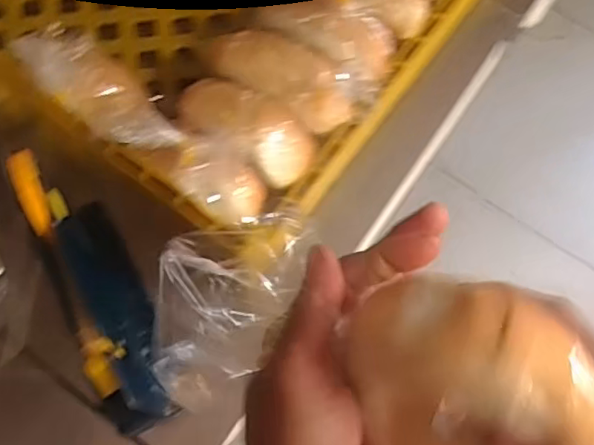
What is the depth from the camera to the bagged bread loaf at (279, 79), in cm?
54.1
